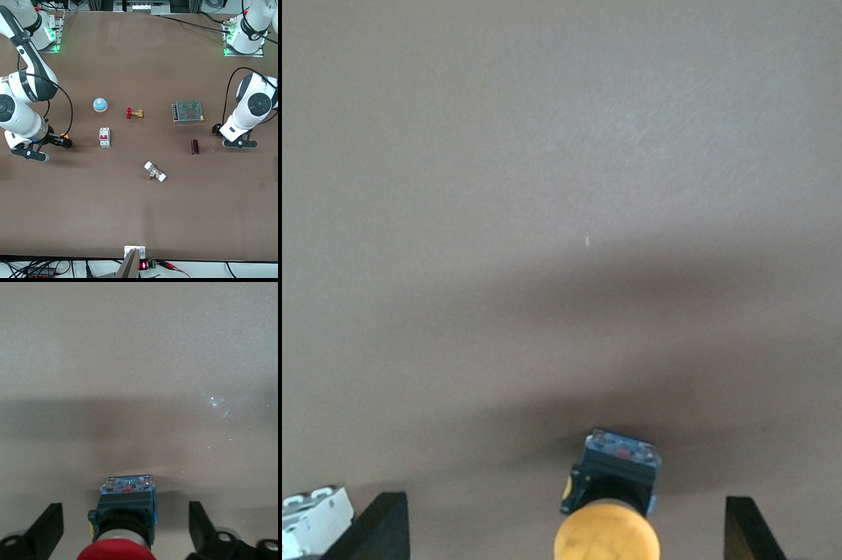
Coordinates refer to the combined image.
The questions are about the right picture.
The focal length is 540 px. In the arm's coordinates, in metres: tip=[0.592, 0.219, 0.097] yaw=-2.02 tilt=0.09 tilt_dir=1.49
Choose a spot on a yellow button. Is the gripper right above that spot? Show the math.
Yellow button: at (606, 546)
Where the gripper would land: (601, 404)
Error right in the picture ≈ 0.009 m
Error up in the picture ≈ -0.029 m
Picture right, in the arm's axes = (cos(yaw), sin(yaw)) = (cos(-2.02), sin(-2.02)) = (-0.434, -0.901)
Picture up, in the arm's axes = (-sin(yaw), cos(yaw)) = (0.901, -0.434)
Move = error right × picture right + error up × picture up = 0.009 × (-0.434, -0.901) + (-0.029) × (0.901, -0.434) = (-0.030, 0.004) m
Goal = tip + move = (0.592, 0.219) + (-0.030, 0.004) = (0.562, 0.223) m
Length of the move = √((-0.030)² + 0.004²) = 0.030 m
Lined up (within 0.02 m)? 0.030 ≥ 0.02, so no
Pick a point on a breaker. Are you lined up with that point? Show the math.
Breaker: at (283, 534)
Where the gripper would land: (601, 404)
Error right in the picture ≈ -0.143 m
Error up in the picture ≈ -0.051 m
Picture right, in the arm's axes = (cos(yaw), sin(yaw)) = (cos(-2.02), sin(-2.02)) = (-0.434, -0.901)
Picture up, in the arm's axes = (-sin(yaw), cos(yaw)) = (0.901, -0.434)
Move = error right × picture right + error up × picture up = -0.143 × (-0.434, -0.901) + (-0.051) × (0.901, -0.434) = (0.016, 0.151) m
Goal = tip + move = (0.592, 0.219) + (0.016, 0.151) = (0.608, 0.370) m
Length of the move = √(0.016² + 0.151²) = 0.152 m
Lined up (within 0.02 m)? 0.152 ≥ 0.02, so no
